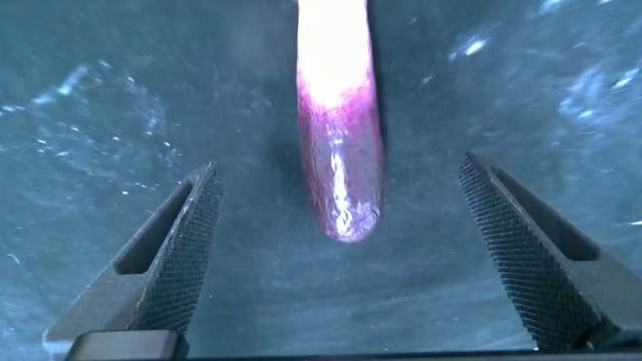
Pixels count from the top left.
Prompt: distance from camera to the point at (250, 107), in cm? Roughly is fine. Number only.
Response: 18

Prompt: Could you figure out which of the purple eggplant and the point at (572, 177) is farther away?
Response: point at (572, 177)

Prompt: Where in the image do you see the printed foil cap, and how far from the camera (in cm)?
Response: Not visible

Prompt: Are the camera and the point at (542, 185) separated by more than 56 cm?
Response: No

